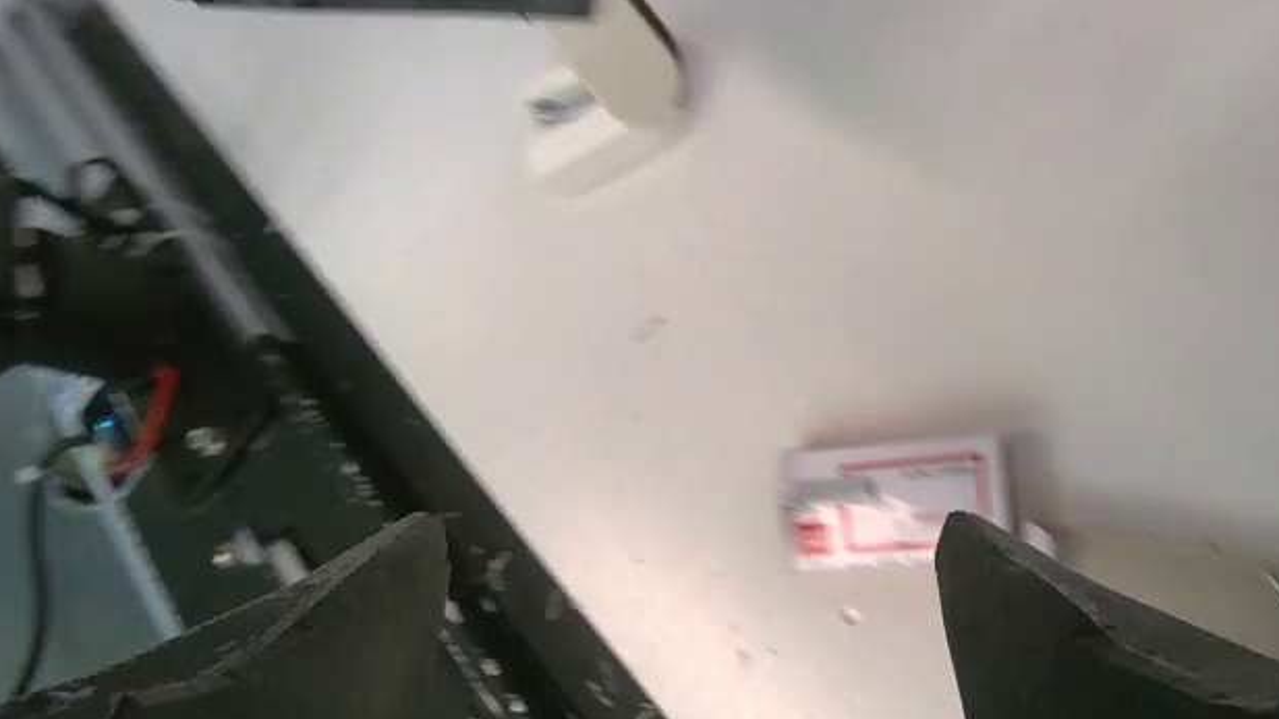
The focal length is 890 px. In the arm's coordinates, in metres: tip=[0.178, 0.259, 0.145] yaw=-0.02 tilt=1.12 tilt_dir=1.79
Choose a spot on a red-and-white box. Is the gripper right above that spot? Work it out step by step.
Red-and-white box: pixel (873, 498)
Spot straight below the gripper: (883, 554)
Gap right in the image: about -0.002 m
Gap up in the image: about 0.016 m
Image right, in the arm's axes = (cos(yaw), sin(yaw)) = (cos(-0.02), sin(-0.02)) = (1.000, -0.020)
Image up, in the arm's axes = (-sin(yaw), cos(yaw)) = (0.020, 1.000)
Move = gap right * image right + gap up * image up = -0.002 * (1.000, -0.020) + 0.016 * (0.020, 1.000) = (-0.002, 0.016) m
New position = tip + move = (0.178, 0.259) + (-0.002, 0.016) = (0.176, 0.275) m
Length of the move = sqrt((-0.002)^2 + 0.016^2) = 0.016 m
Lined up (within 0.02 m)? 0.016 < 0.02, so yes
